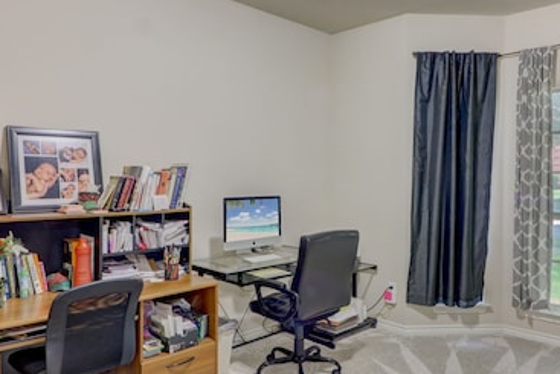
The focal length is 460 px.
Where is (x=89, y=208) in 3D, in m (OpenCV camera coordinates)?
(-1.05, 0.12, 2.65)

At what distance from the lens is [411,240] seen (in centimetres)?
379

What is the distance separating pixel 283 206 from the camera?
155 inches

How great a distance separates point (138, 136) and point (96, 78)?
42 cm

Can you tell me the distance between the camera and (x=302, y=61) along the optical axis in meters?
4.12

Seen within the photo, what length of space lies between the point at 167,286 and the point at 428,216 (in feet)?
7.01

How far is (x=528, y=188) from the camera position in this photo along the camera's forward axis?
3451mm

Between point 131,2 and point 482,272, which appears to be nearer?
point 131,2

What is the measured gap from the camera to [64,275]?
8.70ft

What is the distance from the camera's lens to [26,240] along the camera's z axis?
8.57ft

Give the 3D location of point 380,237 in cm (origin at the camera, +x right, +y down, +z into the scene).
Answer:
(90, 45, 396)

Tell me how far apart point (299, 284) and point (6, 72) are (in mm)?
1991

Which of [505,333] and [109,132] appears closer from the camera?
[109,132]

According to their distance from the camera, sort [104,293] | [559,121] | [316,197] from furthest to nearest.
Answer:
[316,197], [559,121], [104,293]

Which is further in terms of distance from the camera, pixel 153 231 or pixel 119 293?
pixel 153 231

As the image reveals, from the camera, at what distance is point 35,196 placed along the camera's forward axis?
261 cm

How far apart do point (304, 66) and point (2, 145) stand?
2453mm

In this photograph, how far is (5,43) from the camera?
261cm

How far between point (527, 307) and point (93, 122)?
3422 mm

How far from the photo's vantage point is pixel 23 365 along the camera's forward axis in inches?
86.8

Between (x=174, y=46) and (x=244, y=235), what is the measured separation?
1.42 m

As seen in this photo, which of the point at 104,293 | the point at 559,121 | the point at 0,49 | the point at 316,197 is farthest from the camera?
the point at 316,197

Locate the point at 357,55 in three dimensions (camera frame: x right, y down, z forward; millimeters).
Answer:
(722, -1198, 4125)
